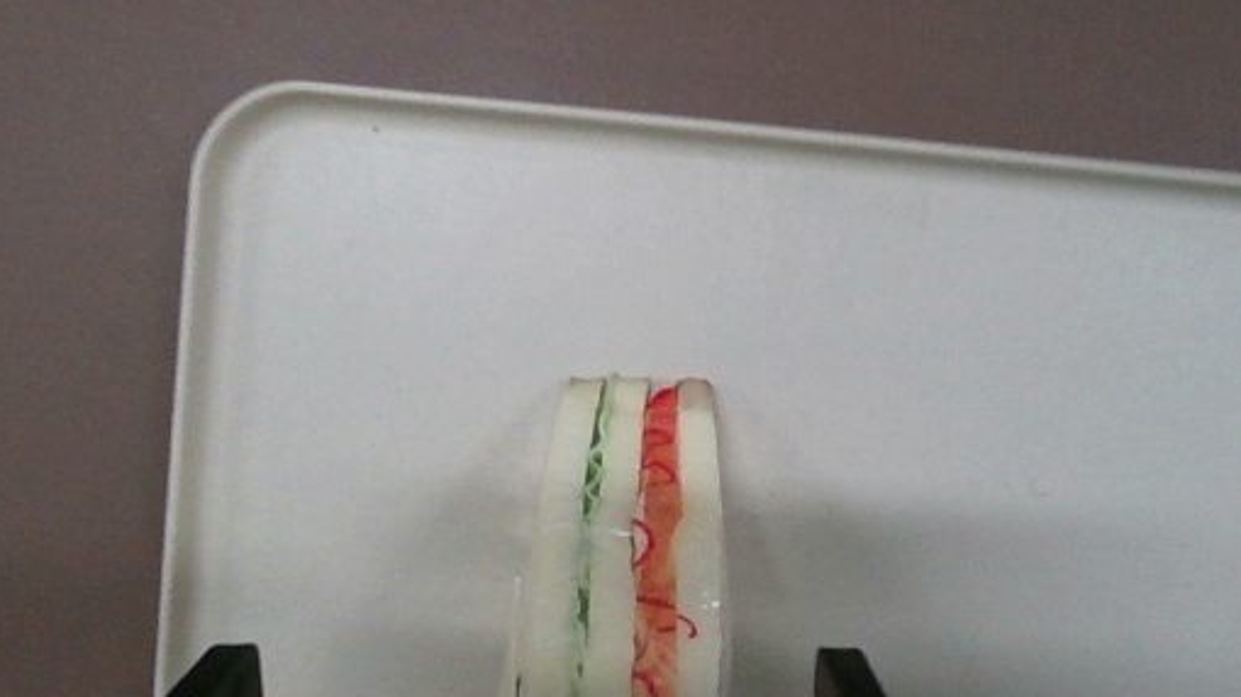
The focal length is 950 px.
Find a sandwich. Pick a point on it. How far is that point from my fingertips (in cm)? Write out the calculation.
Where the fingertips would meet: at (546, 661), depth ≈ 16.3 cm
Sandwich: at (625, 612), depth ≈ 24.9 cm
Forward = object depth - fingertip depth = 24.9 - 16.3 = 8.6 cm
Right of the fingertips ≈ 1.4 cm
Down from the fingertips ≈ 1.4 cm
Distance = √(forward² + right² + down²) = √(8.6² + 1.4² + 1.4²) = 8.8 cm
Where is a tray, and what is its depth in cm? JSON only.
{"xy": [1052, 374], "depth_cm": 31.0}
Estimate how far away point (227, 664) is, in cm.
13.9
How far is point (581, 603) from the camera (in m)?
0.251
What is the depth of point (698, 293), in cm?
30.8
